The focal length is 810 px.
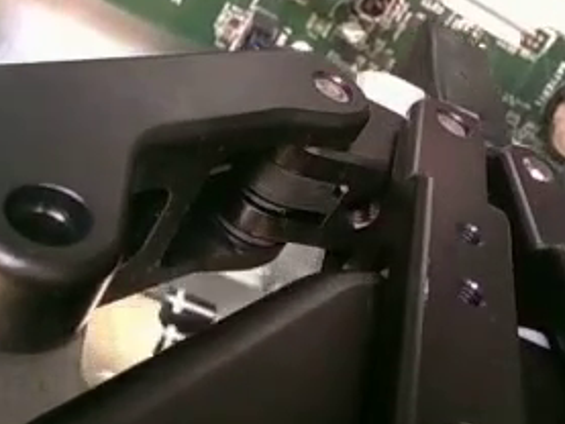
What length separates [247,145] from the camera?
3.94 inches

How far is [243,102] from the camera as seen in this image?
0.326ft

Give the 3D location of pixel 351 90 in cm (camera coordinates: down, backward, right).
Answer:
(-1.7, -11.3, 1.0)

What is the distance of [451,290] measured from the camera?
0.272 ft

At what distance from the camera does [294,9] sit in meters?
0.184

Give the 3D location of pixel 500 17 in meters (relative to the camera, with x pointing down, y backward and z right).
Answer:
(-0.037, -0.147, 0.041)

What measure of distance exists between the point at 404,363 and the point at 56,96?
0.142 ft

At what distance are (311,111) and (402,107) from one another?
0.115 ft

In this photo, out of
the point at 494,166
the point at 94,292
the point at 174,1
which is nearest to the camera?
the point at 94,292

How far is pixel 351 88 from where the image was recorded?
0.372 ft

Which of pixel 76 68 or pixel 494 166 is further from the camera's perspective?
pixel 494 166

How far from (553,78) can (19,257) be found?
154 millimetres

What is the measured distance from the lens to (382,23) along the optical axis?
0.184 m

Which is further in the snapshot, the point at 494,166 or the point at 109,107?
the point at 494,166

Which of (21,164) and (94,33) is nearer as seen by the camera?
(21,164)

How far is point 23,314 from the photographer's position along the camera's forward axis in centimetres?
6.8

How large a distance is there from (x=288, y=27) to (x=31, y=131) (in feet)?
0.378

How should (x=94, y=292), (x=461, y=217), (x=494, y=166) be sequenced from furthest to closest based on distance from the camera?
(x=494, y=166), (x=461, y=217), (x=94, y=292)

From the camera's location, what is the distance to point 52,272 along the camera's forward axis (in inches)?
2.64

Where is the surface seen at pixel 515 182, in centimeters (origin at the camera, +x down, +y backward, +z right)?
(-0.4, -12.4, 3.7)

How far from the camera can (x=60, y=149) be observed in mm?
79

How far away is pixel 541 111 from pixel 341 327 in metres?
0.130
